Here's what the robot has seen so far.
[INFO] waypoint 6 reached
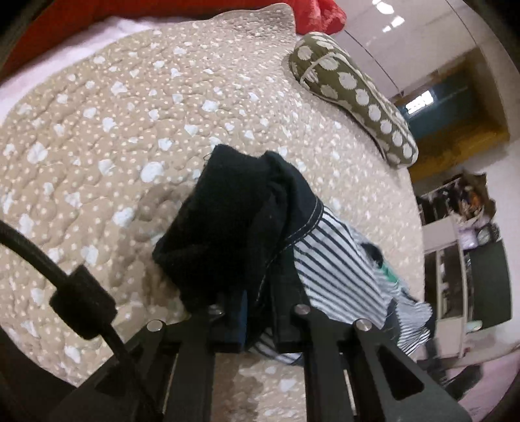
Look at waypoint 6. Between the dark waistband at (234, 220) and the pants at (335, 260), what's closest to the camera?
The dark waistband
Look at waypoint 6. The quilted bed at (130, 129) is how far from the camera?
117 millimetres
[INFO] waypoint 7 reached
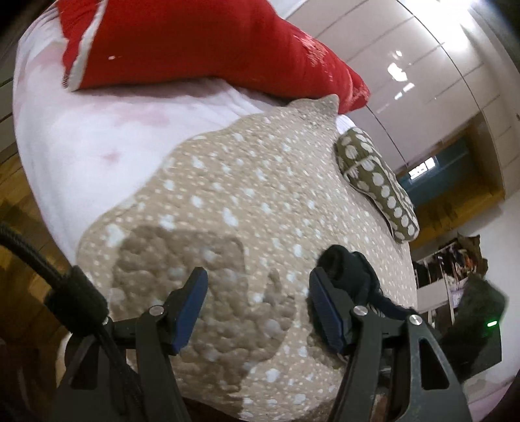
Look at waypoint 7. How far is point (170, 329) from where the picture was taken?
65 millimetres
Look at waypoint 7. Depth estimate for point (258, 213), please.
206 millimetres
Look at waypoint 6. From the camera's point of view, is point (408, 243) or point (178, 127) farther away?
Point (408, 243)
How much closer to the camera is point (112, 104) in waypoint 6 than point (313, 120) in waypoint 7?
394 millimetres
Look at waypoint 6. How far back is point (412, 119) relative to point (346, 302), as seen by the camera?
1989 millimetres
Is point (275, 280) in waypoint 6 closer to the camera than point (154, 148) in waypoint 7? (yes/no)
Yes
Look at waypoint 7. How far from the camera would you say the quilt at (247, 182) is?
220 millimetres
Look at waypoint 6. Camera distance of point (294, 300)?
84 millimetres
